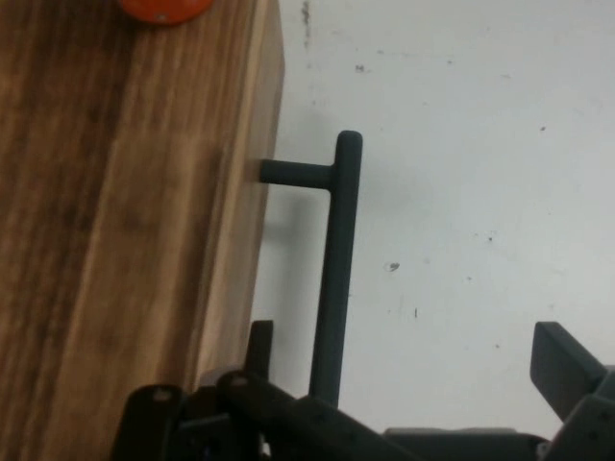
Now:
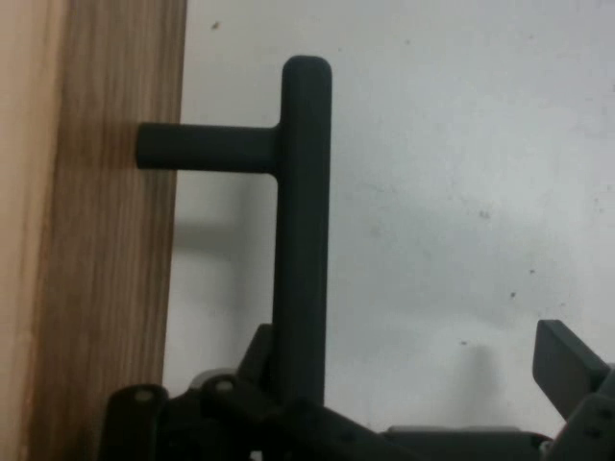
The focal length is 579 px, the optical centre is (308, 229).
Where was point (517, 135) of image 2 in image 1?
out of view
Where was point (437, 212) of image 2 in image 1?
out of view
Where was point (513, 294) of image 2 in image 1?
out of view
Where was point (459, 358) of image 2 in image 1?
out of view
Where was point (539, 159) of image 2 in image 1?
out of view
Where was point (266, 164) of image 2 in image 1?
moved
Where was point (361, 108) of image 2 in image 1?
out of view
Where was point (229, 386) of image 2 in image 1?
on the gripper
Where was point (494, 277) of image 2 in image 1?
out of view
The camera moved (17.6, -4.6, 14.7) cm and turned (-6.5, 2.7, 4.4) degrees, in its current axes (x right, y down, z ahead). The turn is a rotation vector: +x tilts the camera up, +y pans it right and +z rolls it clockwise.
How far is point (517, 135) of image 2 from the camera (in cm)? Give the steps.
Same point in image 1: out of view, so can't triangulate
Estimated depth ≈ 24.4 cm
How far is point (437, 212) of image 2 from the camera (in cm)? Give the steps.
Same point in image 1: out of view, so can't triangulate
Estimated depth ≈ 23.9 cm
